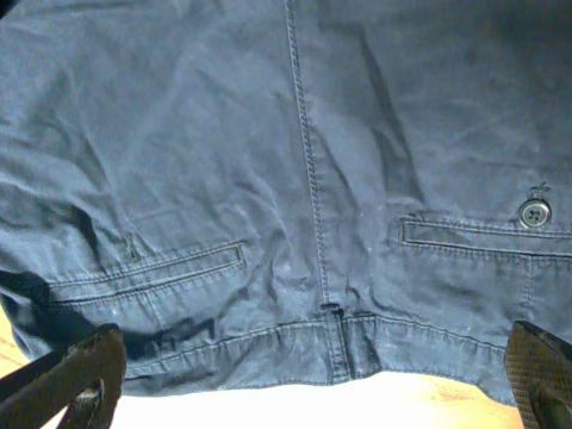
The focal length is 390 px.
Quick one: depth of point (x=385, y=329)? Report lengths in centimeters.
Approx. 24.1 centimeters.
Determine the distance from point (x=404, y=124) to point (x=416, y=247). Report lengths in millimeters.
Approx. 72 millimeters.
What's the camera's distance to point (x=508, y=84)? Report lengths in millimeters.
Approx. 199 millimeters.
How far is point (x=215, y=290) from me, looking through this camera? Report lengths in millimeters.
Approx. 262 millimeters.
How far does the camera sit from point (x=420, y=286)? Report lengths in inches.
Approx. 9.1 inches.
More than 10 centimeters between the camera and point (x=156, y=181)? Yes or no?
Yes.
